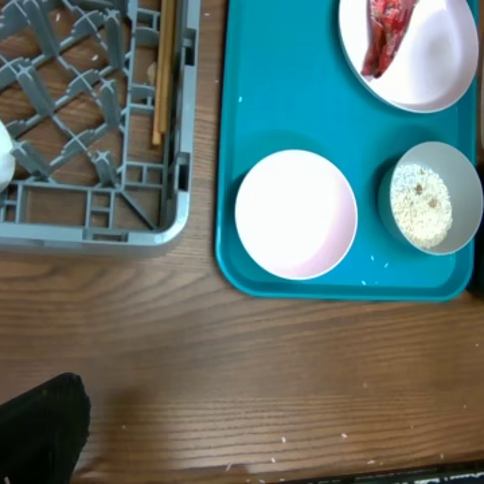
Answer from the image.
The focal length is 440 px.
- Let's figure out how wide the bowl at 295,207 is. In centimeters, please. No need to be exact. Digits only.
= 12
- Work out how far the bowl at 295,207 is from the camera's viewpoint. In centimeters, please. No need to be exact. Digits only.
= 43
